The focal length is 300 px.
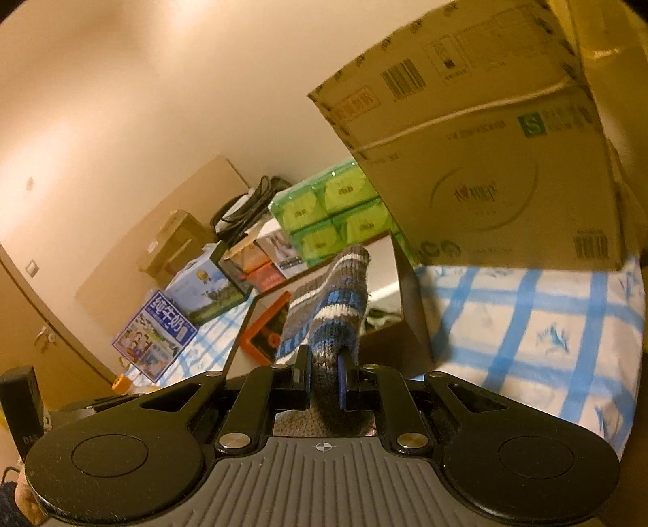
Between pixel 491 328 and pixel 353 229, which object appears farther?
pixel 353 229

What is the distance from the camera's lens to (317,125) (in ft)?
3.964

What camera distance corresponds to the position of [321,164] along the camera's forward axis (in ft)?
4.561

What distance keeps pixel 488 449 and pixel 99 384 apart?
213.2cm

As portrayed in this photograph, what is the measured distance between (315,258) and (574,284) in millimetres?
550

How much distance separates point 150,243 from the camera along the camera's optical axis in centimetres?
161.7

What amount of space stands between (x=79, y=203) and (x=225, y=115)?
1056mm

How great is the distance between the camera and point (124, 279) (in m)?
1.546

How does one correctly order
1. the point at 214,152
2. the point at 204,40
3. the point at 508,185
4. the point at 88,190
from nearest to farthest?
the point at 508,185
the point at 204,40
the point at 88,190
the point at 214,152

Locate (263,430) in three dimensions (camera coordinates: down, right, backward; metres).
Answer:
(0.034, -0.014, -0.062)

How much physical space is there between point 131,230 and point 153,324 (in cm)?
92.0

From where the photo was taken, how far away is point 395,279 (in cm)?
60.2

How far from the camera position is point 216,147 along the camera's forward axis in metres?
1.815

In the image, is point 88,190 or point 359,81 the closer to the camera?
point 359,81

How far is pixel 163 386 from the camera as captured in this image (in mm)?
906

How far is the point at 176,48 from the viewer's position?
126.6 centimetres

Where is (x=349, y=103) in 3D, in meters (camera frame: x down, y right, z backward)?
(-0.267, 0.039, -0.402)

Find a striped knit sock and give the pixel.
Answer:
[328,300]
